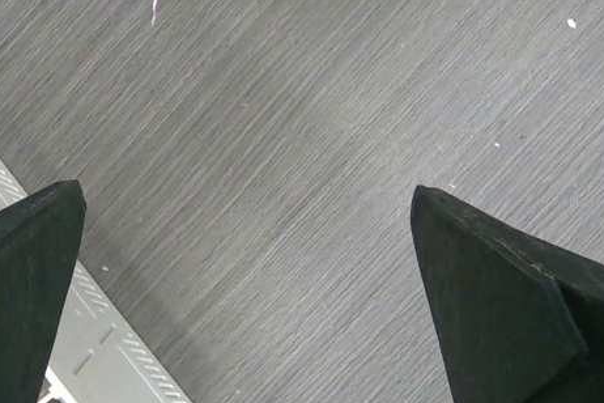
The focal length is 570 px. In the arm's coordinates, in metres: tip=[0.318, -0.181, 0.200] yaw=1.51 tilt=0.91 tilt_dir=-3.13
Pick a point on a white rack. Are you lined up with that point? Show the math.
White rack: at (122, 397)
Where the gripper would land, going straight down: (274, 165)
Error right in the image ≈ -0.074 m
Error up in the image ≈ -0.115 m
Image right, in the arm's axes = (cos(yaw), sin(yaw)) = (cos(1.51), sin(1.51)) = (0.061, 0.998)
Image up, in the arm's axes = (-sin(yaw), cos(yaw)) = (-0.998, 0.061)
Move = error right × image right + error up × image up = -0.074 × (0.061, 0.998) + (-0.115) × (-0.998, 0.061) = (0.110, -0.081) m
Goal = tip + move = (0.318, -0.181) + (0.110, -0.081) = (0.428, -0.262) m
Length of the move = √(0.110² + (-0.081)²) = 0.137 m
Lined up (within 0.02 m)? 0.137 ≥ 0.02, so no
